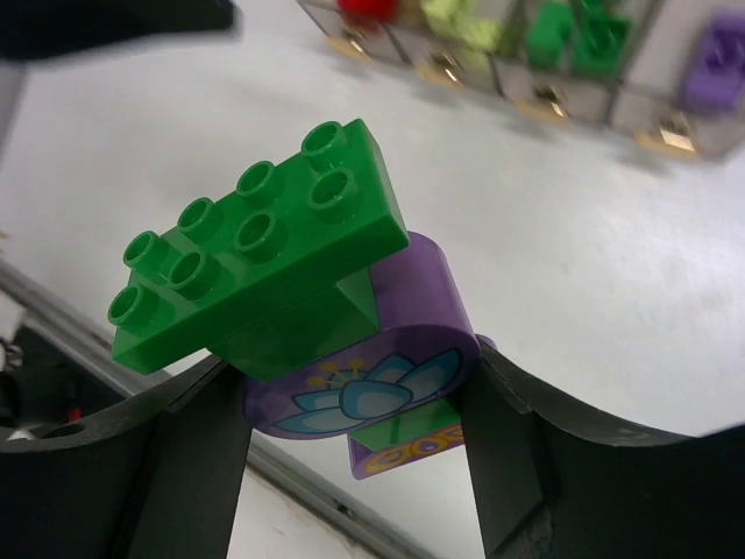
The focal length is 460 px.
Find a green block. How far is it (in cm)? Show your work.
Location: (438, 414)
Opposite edges: (360, 442), (456, 408)
Size in pixels = sqrt((456 - 360)^2 + (442 - 408)^2) = 102 px
Real size: about 3.2 cm
Depth = focal length * real size / size in pixels = 460 * 3.2 / 102 = 14.4 cm
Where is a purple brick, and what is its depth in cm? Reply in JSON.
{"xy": [715, 82], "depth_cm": 28.7}
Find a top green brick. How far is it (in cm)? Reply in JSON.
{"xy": [304, 221], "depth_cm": 8.2}
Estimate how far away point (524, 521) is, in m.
0.080
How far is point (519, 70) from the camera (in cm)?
30.2
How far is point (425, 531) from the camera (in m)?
0.361
